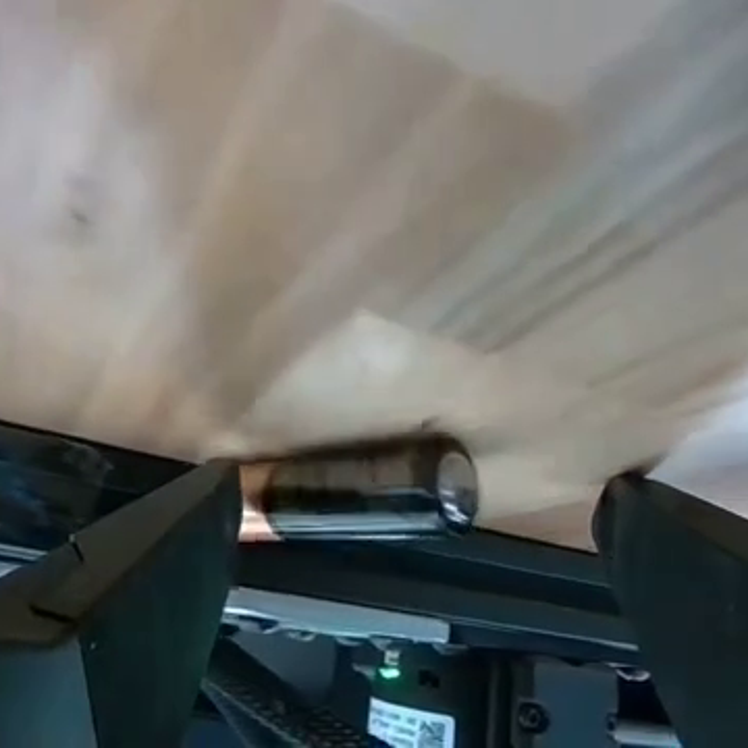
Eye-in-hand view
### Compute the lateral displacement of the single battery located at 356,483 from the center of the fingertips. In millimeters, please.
left by 11

